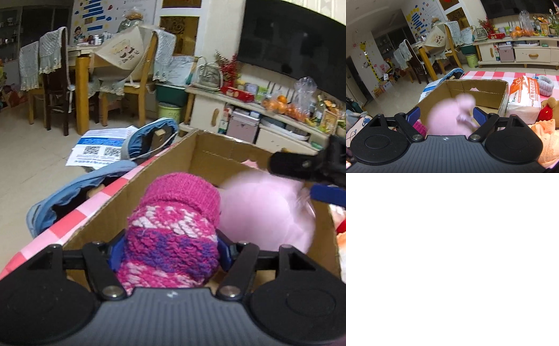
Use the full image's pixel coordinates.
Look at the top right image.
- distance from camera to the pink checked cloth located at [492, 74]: 0.37 m
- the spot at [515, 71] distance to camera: 1.01 m
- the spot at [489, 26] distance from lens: 1.16 m
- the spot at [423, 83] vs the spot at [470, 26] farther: the spot at [423, 83]
